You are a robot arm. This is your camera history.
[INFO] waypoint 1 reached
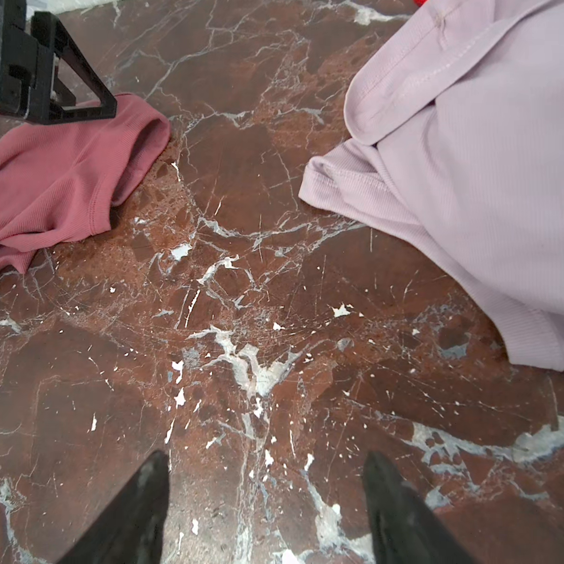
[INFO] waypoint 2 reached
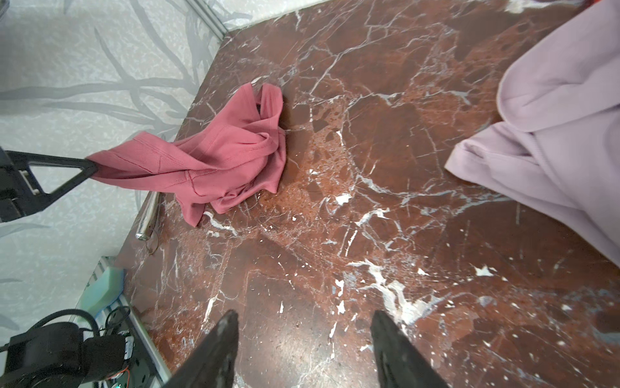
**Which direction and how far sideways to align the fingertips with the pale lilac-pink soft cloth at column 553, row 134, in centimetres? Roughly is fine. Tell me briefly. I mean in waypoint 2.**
Should be 20 cm right.

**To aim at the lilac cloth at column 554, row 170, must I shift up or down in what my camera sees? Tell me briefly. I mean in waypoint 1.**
Shift up.

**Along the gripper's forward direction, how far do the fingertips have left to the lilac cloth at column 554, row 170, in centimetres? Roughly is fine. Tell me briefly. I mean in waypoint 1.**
About 10 cm, forward only.

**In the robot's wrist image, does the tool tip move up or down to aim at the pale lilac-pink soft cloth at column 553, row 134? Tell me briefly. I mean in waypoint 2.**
Needs to go up.

